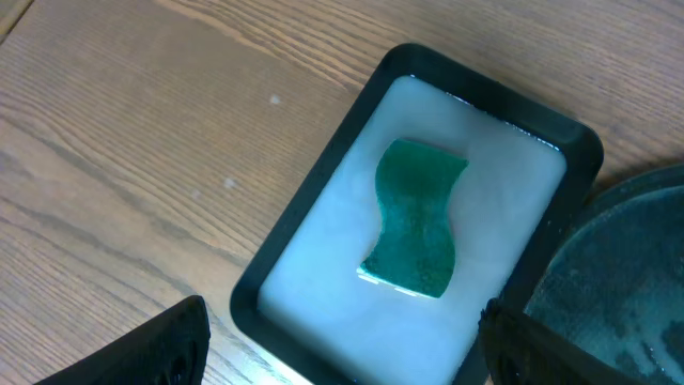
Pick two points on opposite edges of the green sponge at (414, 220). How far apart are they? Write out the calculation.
Physical size ~ 11.2 cm
Opposite edges: (403, 287), (427, 145)
Size in the image = sqrt((427 - 403)**2 + (287 - 145)**2) = 144 px
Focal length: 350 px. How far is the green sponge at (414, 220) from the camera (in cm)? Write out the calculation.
Depth = focal length * physical size / size in the image = 350 * 11.2 / 144 = 27.2 cm
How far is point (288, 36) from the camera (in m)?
0.348
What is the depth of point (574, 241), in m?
0.279
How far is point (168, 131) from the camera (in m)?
0.340
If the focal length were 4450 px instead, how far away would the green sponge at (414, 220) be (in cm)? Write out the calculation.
Depth = focal length * physical size / size in the image = 4450 * 11.2 / 144 = 346.1 cm
